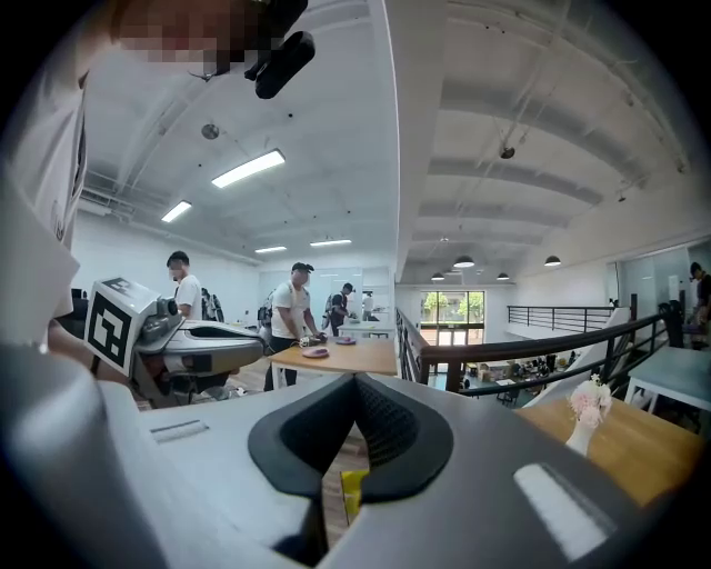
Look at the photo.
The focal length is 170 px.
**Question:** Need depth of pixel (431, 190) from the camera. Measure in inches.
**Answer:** around 132.5 in

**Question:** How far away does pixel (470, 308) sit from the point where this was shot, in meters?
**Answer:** around 6.049 m

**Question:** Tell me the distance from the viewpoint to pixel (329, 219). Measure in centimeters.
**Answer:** around 488.5 cm

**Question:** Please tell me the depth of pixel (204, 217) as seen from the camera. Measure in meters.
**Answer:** around 4.017 m

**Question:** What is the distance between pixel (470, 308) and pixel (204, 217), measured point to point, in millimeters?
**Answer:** around 10124 mm

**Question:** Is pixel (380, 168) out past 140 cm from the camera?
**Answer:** yes

